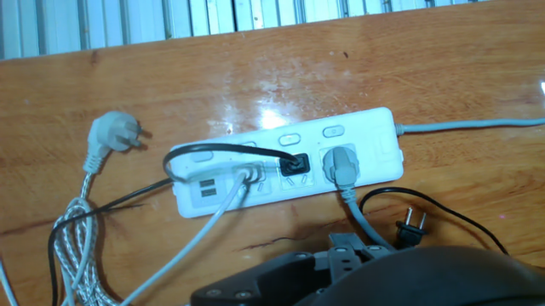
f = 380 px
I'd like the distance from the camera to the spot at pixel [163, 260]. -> 388 mm.
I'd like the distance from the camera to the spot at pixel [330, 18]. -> 405 mm.
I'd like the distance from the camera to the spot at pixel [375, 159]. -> 359 mm.
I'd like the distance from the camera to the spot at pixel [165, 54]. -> 402 mm.
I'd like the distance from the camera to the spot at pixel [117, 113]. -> 371 mm.
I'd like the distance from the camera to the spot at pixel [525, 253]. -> 382 mm.
